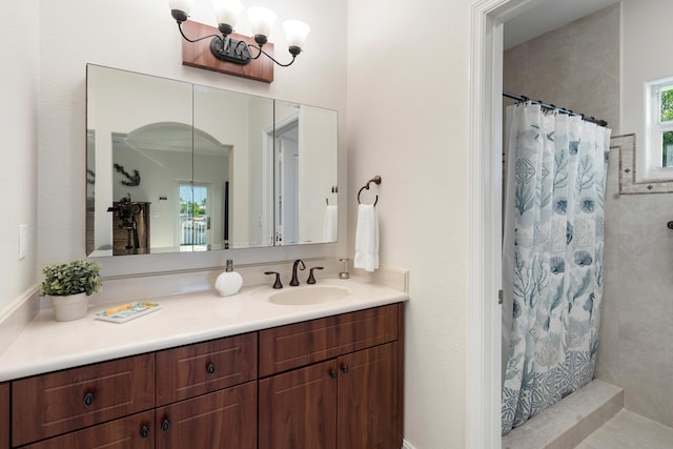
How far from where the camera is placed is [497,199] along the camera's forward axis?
129 cm

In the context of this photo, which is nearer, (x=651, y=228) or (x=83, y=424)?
(x=83, y=424)

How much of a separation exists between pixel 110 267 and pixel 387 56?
1729 mm

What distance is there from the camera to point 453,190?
1.37 meters

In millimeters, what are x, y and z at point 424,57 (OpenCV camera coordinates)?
(413, -787, 1510)

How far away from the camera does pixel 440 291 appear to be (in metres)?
1.43

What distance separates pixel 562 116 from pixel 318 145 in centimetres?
144

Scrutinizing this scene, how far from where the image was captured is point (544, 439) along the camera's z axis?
5.35 feet

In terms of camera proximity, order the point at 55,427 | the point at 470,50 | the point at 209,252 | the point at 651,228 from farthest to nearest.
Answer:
the point at 651,228
the point at 209,252
the point at 470,50
the point at 55,427

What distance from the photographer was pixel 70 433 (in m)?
0.91

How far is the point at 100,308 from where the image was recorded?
136 centimetres

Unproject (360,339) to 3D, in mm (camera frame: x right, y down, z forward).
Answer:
(107, 517, 1446)

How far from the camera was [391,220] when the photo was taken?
1.71 m

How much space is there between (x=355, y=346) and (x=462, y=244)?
643mm

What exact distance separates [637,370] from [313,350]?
7.18 ft

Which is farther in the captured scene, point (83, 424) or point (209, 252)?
point (209, 252)

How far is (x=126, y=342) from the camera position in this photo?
39.0 inches

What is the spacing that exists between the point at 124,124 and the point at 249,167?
58 cm

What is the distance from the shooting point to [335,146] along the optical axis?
198 cm

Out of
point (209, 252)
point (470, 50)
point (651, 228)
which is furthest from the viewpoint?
point (651, 228)

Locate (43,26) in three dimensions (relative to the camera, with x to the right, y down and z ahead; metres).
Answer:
(-1.20, -0.81, 1.31)

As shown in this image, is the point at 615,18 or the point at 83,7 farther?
the point at 615,18

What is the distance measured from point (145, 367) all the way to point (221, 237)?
2.45 feet
